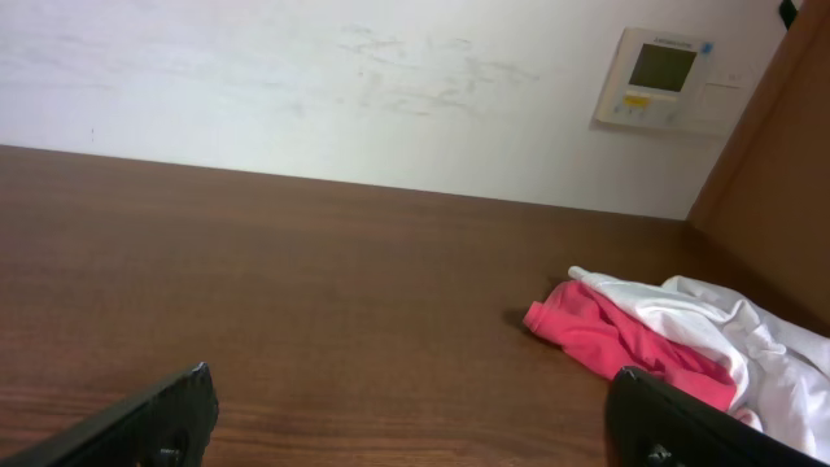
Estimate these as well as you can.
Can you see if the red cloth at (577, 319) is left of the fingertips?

No

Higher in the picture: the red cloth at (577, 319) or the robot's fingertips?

The red cloth at (577, 319)

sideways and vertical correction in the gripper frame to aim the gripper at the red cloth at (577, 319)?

Right: 14.6 centimeters; down: 15.4 centimeters

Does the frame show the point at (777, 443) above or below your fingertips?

Below

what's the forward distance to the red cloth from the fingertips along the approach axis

Roughly 23.7 centimeters

